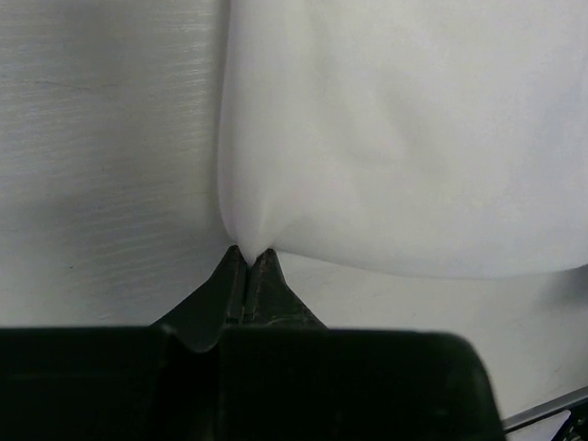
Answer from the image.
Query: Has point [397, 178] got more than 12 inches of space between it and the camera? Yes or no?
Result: No
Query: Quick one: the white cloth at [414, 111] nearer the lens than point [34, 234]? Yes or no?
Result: No
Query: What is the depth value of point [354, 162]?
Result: The camera is 15 centimeters from point [354, 162].
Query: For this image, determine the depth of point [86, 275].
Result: Around 13 centimeters.
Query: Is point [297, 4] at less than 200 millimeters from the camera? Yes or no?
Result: Yes
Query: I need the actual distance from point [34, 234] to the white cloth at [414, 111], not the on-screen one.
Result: That's roughly 13 centimeters.
